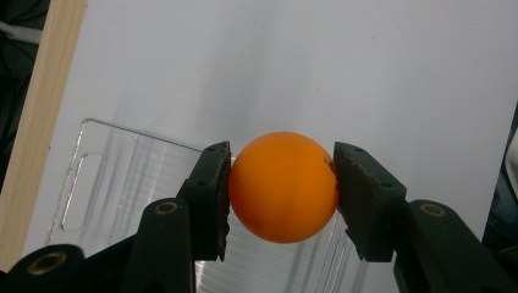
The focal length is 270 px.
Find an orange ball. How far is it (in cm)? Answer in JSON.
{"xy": [282, 191], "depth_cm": 7.5}
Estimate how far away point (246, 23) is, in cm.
30.1
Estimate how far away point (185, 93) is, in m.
0.315
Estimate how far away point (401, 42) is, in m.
0.260
